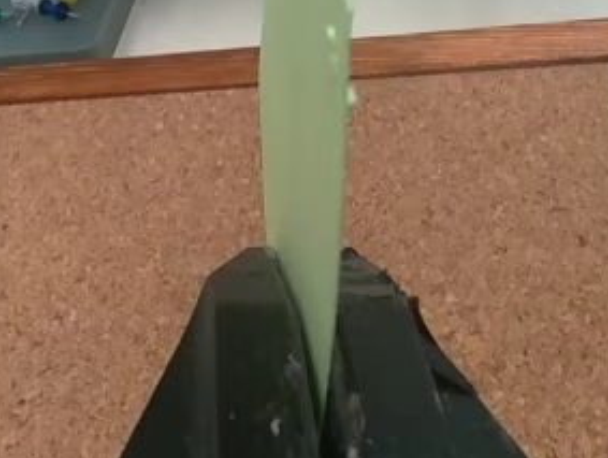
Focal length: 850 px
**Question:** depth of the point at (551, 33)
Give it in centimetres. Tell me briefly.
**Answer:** The point at (551, 33) is at a depth of 25.0 centimetres.

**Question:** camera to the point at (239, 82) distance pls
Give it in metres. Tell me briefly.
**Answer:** The distance between the lens and the point at (239, 82) is 0.252 metres.

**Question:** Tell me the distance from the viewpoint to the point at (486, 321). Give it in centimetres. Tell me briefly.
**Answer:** Seen from the camera, the point at (486, 321) lies at a depth of 18.5 centimetres.

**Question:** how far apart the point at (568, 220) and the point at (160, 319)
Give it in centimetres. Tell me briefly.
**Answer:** The point at (568, 220) and the point at (160, 319) sit about 9.7 centimetres from each other.

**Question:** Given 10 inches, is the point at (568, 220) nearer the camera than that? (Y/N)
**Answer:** Y

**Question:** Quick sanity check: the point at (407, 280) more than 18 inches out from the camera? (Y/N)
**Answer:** N

